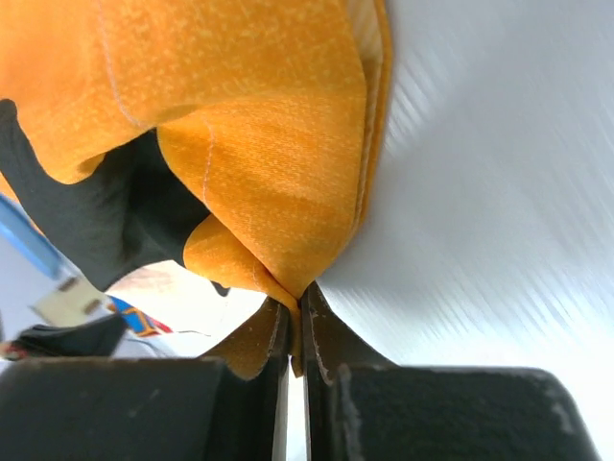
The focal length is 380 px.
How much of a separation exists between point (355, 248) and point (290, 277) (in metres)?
0.02

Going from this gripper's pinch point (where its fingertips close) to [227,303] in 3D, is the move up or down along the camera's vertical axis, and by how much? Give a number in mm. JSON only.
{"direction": "down", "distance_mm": 19}

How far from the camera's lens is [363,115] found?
0.08 meters

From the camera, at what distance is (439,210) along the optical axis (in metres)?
0.09

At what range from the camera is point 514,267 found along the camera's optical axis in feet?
0.27

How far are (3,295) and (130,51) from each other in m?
0.89

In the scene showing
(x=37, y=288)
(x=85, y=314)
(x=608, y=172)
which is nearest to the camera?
(x=608, y=172)

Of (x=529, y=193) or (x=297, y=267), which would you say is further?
(x=297, y=267)

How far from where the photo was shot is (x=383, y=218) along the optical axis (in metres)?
0.10

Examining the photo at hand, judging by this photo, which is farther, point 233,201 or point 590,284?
point 233,201

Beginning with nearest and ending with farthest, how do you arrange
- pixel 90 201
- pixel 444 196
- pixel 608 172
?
pixel 608 172, pixel 444 196, pixel 90 201

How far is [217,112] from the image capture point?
0.10 m

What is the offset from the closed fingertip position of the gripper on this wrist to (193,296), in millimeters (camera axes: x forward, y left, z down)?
(58, 59, 14)

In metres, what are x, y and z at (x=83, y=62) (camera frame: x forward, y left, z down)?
(0.095, 0.057, -0.044)

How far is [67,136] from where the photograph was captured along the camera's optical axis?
0.10m

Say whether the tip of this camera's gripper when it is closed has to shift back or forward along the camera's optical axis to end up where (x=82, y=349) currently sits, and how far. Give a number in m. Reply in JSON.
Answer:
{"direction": "forward", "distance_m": 0.296}

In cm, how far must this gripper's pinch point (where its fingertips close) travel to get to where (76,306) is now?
60.4

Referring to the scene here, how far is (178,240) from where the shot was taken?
0.14 m

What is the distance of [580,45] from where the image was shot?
0.171ft

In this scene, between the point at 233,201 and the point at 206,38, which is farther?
the point at 233,201

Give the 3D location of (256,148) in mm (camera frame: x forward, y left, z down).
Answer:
(101, 13, -23)

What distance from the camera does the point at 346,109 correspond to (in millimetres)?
83

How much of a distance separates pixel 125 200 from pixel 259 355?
0.09m

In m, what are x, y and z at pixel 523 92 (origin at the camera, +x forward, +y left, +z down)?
(0.060, -0.035, -0.023)

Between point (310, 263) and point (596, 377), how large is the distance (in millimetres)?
77

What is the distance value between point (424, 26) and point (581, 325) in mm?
72
